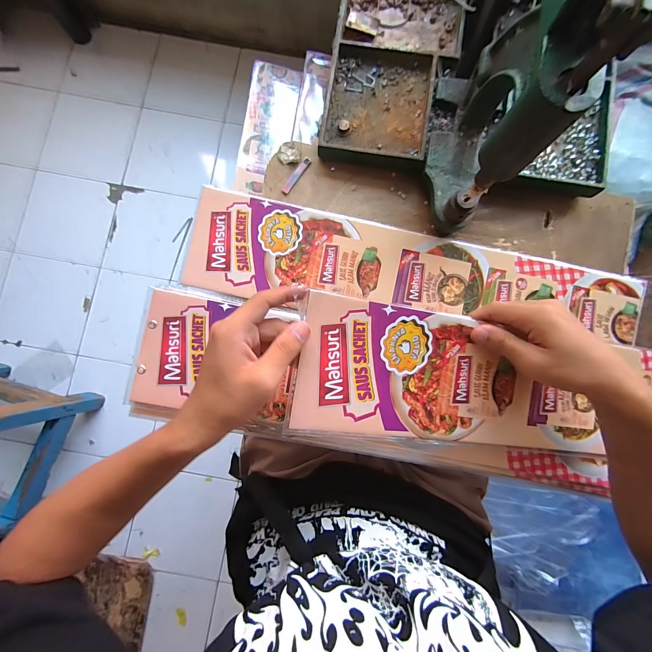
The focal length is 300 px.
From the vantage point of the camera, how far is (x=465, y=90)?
37.7 centimetres

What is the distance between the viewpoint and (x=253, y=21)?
116.9cm

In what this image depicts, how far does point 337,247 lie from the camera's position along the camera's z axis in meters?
0.385

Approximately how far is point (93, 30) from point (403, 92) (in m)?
1.667

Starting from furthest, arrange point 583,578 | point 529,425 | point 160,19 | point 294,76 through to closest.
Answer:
1. point 160,19
2. point 583,578
3. point 294,76
4. point 529,425

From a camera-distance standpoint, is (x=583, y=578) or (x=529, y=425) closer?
(x=529, y=425)

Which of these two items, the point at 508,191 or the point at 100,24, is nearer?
the point at 508,191

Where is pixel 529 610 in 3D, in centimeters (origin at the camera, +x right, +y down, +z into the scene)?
(66.0, 92.0, 98.2)

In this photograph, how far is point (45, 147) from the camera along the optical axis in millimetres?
1223

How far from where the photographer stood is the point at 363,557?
31.8 cm

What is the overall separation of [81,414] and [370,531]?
3.731 ft

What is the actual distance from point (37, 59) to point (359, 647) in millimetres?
2099

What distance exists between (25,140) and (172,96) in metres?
0.621

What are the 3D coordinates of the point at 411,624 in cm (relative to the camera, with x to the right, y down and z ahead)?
(7.3, 25.4, 25.8)

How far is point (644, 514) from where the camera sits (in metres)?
0.296

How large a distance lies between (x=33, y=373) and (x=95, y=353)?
215 mm

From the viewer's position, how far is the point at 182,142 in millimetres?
1198

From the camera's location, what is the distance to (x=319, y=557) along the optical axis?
338 mm

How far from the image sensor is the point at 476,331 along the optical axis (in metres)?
0.306

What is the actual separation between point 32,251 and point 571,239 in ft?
5.492

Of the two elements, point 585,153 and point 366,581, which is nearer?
point 366,581

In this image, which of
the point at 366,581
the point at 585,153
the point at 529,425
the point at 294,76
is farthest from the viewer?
the point at 294,76

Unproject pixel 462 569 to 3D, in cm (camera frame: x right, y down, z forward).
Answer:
(16.5, 29.6, 36.9)
